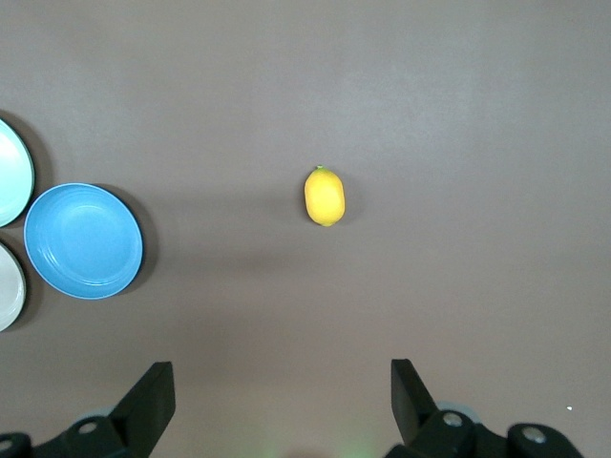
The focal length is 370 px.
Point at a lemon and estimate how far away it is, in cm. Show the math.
Position in the image: (325, 195)
Edges: (321, 166), (327, 226)
Span in the image = √((327 − 321)² + (226 − 166)²) = 60 px
True span ≈ 9.3 cm
Depth = focal length × true span / span in the image = 370 × 9.3 / 60 = 57.4 cm
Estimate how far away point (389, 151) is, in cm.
57.8
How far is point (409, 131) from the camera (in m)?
0.571
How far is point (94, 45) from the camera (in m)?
0.565
